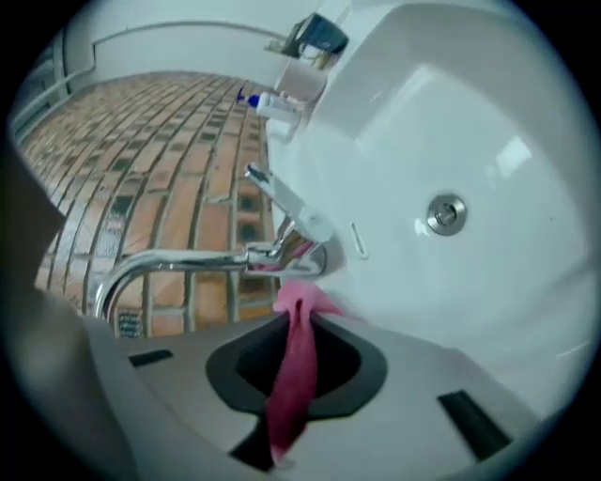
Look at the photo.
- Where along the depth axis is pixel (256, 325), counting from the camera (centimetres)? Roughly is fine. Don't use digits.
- Eight centimetres.
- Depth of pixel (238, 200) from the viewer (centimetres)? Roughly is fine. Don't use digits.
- Twenty-six centimetres.
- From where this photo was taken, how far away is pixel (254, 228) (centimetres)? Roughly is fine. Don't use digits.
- Twenty-five centimetres.
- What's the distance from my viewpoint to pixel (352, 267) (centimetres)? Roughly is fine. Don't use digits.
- Seventeen centimetres.
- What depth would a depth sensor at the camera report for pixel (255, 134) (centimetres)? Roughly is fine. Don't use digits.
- Thirty-eight centimetres.
